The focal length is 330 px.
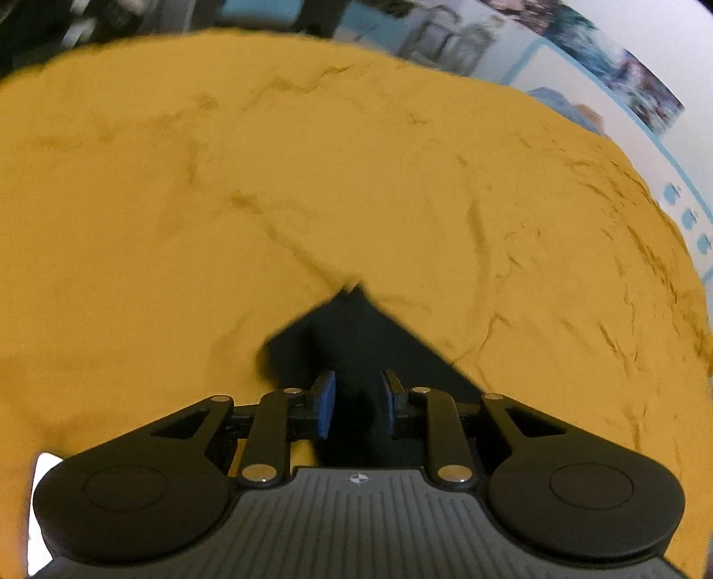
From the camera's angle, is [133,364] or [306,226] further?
[306,226]

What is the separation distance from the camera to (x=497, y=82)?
139.5cm

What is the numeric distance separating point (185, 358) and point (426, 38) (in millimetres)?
1755

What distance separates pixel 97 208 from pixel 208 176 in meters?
0.090

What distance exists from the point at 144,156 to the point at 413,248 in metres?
0.250

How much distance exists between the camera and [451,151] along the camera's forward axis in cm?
45.1

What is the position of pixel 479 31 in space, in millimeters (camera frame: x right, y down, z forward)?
(605, -1325, 1174)

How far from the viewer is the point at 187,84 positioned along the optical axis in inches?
9.95

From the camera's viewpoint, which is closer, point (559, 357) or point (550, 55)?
point (559, 357)

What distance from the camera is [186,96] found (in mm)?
248

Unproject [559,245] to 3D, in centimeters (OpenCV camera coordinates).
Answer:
(34.0, -8.7, 48.3)

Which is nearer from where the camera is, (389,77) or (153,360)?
(153,360)

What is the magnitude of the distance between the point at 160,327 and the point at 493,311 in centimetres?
29.2

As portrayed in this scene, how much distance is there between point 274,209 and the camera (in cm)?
24.4

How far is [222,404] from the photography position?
0.285 feet

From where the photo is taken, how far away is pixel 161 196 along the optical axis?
0.196 metres

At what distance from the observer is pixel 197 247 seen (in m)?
0.194
